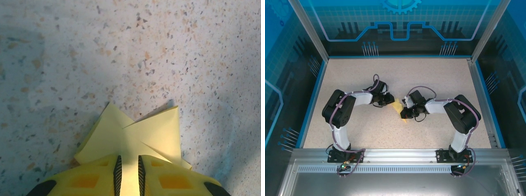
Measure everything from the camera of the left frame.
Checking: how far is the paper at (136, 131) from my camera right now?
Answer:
9.8 cm
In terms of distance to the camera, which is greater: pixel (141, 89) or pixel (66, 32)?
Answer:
pixel (141, 89)
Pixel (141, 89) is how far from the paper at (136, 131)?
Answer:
2.4 cm
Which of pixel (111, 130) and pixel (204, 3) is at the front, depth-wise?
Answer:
pixel (111, 130)
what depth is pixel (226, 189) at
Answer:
19.8 cm
